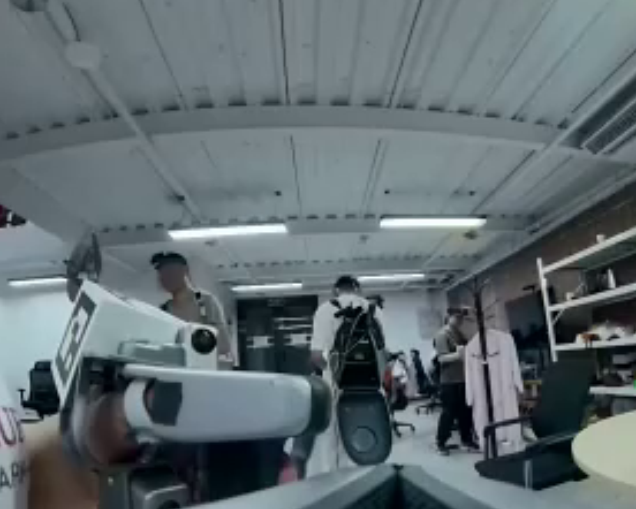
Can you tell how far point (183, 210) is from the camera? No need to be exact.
400 cm

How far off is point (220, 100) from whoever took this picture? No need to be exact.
240 cm

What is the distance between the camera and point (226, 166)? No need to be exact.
319 cm

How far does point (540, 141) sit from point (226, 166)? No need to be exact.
268 cm

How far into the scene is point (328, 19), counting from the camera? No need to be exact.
177 cm

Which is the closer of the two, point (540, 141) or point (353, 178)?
point (540, 141)

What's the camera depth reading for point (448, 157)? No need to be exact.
305 cm

